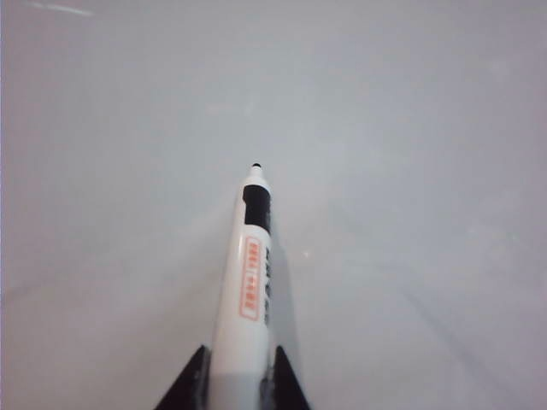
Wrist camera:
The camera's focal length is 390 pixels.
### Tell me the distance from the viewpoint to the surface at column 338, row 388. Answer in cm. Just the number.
24.0

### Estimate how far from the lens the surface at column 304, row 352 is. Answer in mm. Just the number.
246

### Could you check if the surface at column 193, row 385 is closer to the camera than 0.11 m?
yes

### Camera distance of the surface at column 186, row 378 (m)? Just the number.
0.084

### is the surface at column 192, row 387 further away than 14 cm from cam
no

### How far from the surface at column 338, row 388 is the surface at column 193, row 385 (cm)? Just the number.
18.2

